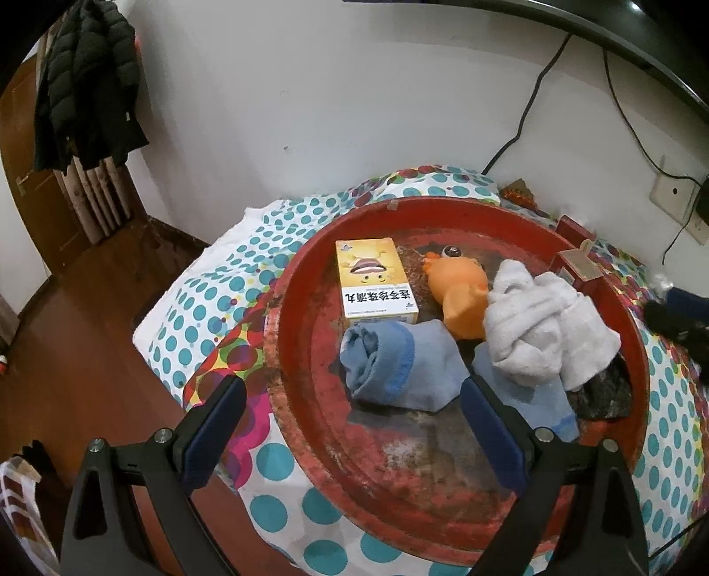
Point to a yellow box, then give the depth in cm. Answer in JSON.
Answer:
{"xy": [375, 277], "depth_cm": 20.2}

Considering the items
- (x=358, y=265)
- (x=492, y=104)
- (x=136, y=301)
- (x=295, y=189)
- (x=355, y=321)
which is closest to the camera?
(x=355, y=321)

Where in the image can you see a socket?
(674, 195)

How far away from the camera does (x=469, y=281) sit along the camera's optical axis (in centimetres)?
18.6

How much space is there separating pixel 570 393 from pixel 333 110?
1.874 ft

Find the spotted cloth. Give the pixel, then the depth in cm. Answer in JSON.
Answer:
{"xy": [213, 293], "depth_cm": 37.3}

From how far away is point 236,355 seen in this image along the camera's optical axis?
0.193 meters

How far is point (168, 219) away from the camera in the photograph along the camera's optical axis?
4.326ft

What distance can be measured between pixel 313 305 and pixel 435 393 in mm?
121

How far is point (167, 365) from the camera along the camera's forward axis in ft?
1.085

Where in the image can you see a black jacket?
(89,80)

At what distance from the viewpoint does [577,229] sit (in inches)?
10.69

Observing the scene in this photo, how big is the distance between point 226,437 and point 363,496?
0.087 meters

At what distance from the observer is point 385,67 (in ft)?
1.090

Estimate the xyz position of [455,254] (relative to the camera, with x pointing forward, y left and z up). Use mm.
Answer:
(199, -79, 36)

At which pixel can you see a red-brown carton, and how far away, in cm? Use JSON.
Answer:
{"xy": [581, 266], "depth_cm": 19.4}

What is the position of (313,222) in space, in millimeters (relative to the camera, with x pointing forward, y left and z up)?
(549, 84, 164)

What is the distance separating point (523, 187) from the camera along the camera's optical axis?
0.348 meters

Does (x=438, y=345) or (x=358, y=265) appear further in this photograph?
(x=358, y=265)

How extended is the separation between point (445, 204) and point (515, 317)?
0.192 m

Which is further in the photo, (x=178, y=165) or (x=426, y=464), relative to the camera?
(x=178, y=165)

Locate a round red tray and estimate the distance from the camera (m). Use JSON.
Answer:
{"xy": [306, 275], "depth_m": 0.216}

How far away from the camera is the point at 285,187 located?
0.660 metres
